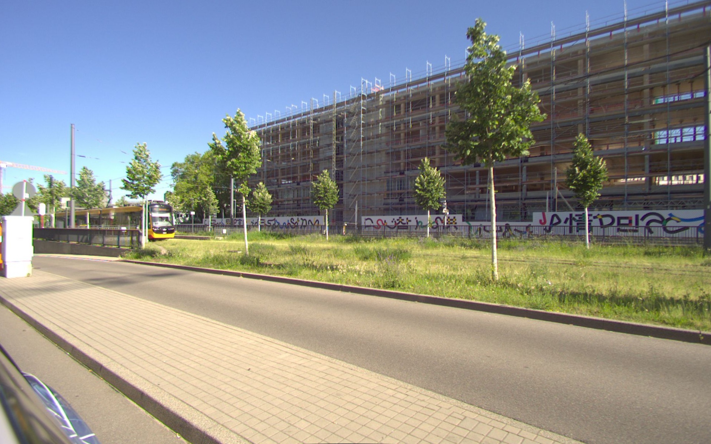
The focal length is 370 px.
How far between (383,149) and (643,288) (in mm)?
45055

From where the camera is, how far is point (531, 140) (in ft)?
28.2

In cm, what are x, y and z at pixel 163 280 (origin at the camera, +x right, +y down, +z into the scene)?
(-541, 168, 1070)

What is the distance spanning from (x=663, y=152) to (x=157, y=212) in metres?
46.1

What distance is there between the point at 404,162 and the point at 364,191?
8.64m

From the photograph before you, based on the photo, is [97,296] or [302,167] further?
[302,167]

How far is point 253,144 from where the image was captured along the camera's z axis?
1452 centimetres

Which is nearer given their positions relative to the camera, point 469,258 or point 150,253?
point 469,258

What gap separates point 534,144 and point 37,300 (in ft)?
36.1

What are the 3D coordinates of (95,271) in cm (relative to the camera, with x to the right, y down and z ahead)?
(-937, 181, 1360)

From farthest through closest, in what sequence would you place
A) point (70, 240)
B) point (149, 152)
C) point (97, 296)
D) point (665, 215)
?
point (665, 215), point (70, 240), point (149, 152), point (97, 296)

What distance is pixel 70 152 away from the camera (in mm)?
31108

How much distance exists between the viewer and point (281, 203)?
224 feet

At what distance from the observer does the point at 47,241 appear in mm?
31321

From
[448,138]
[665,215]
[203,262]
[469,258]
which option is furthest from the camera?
[665,215]

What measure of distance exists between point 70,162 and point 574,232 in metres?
43.5

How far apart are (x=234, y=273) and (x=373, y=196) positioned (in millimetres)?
44786

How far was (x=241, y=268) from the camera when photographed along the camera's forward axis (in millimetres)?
12385

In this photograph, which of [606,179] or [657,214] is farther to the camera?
[657,214]

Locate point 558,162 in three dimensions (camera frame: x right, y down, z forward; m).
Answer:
(21.70, -5.86, 38.43)

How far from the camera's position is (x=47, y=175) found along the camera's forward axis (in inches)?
1333

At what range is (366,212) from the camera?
55.9 metres

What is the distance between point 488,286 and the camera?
8.30 meters
